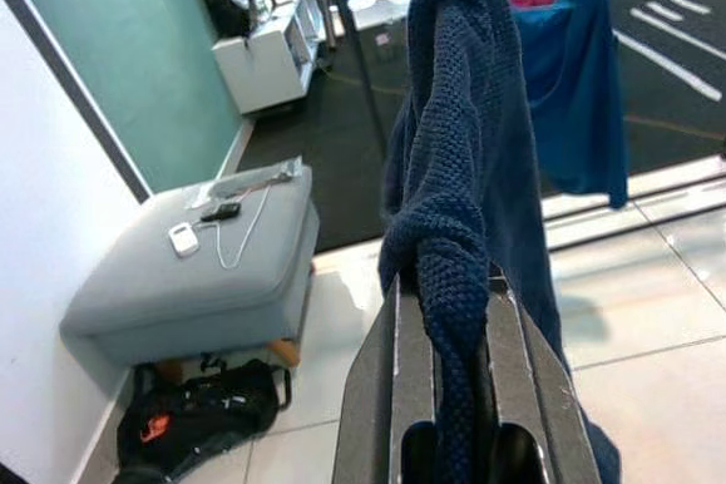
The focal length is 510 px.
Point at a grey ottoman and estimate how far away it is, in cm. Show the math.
Location: (189, 275)
Opposite edges: (86, 280), (313, 248)
Apparent size = sqrt((313 - 86)^2 + (280 - 248)^2) = 229 px
Actual size ≈ 52.7 cm
Depth = focal length * actual size / apparent size = 510 * 52.7 / 229 = 117.4 cm
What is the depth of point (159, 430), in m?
1.07
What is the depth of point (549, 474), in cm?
6.2
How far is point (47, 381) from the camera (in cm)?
102.0
